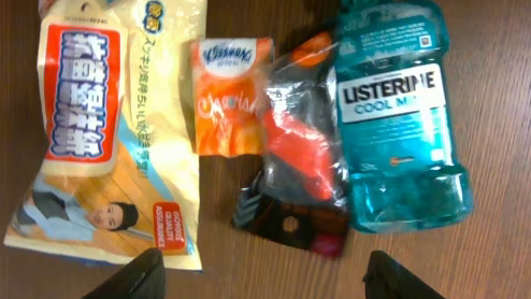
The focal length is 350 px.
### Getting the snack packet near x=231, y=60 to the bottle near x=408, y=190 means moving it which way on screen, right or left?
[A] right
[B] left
A

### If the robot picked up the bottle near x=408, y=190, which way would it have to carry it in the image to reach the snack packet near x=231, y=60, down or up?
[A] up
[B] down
A

